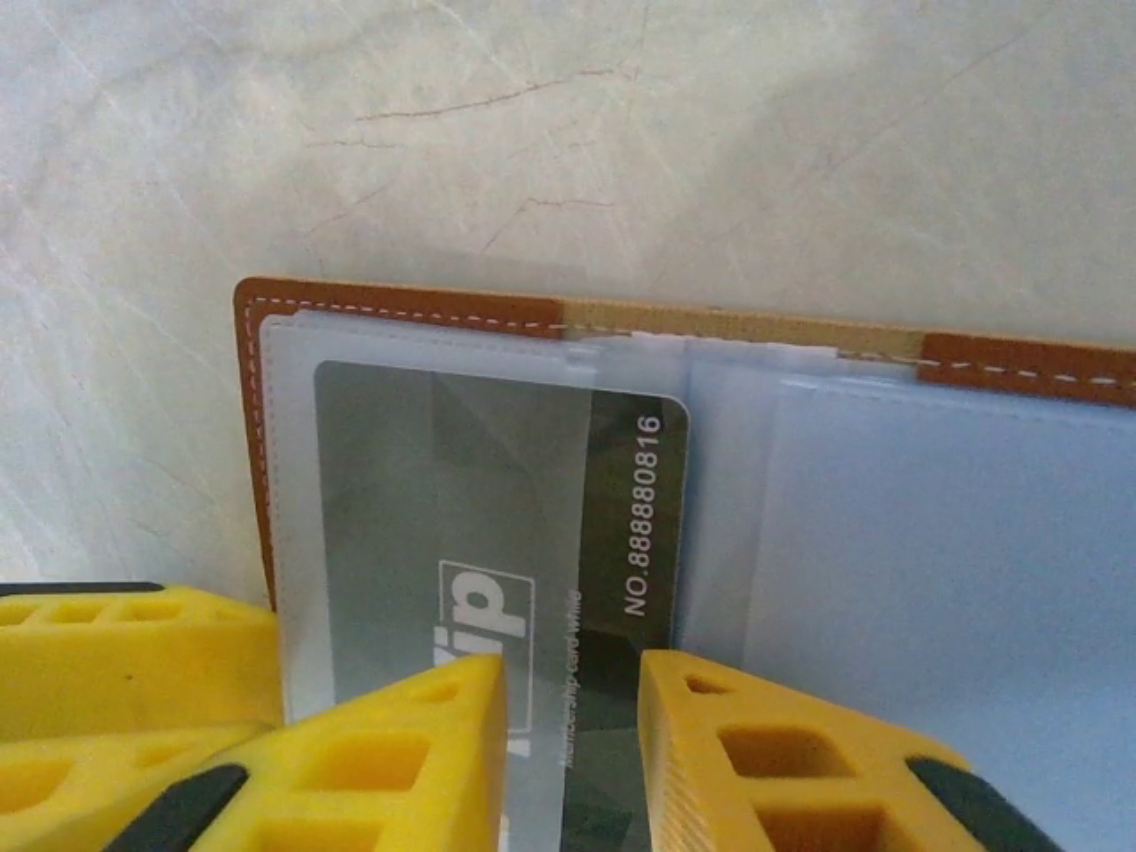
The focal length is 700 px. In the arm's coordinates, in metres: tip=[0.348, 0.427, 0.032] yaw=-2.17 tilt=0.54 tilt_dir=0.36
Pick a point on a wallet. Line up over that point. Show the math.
Wallet: at (877, 519)
Going straight down, the gripper lands at: (581, 679)
Offset right in the image ≈ 0.036 m
Offset up in the image ≈ 0.026 m
Image right, in the arm's axes = (cos(yaw), sin(yaw)) = (cos(-2.17), sin(-2.17)) = (-0.564, -0.826)
Image up, in the arm's axes = (-sin(yaw), cos(yaw)) = (0.826, -0.564)
Move = offset right × image right + offset up × image up = 0.036 × (-0.564, -0.826) + 0.026 × (0.826, -0.564) = (0.001, -0.044) m
Target = tip + move = (0.348, 0.427) + (0.001, -0.044) = (0.349, 0.383) m
Length of the move = √(0.001² + (-0.044)²) = 0.044 m
Already lined up (within 0.02 m)? 0.044 ≥ 0.02, so no
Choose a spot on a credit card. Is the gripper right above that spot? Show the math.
Credit card: at (503, 515)
Going straight down, the gripper lands at: (581, 679)
Offset right in the image ≈ -0.010 m
Offset up in the image ≈ 0.022 m
Image right, in the arm's axes = (cos(yaw), sin(yaw)) = (cos(-2.17), sin(-2.17)) = (-0.564, -0.826)
Image up, in the arm's axes = (-sin(yaw), cos(yaw)) = (0.826, -0.564)
Move = offset right × image right + offset up × image up = -0.010 × (-0.564, -0.826) + 0.022 × (0.826, -0.564) = (0.024, -0.004) m
Target = tip + move = (0.348, 0.427) + (0.024, -0.004) = (0.372, 0.423) m
Length of the move = √(0.024² + (-0.004)²) = 0.024 m
Lined up (within 0.02 m)? 0.024 ≥ 0.02, so no
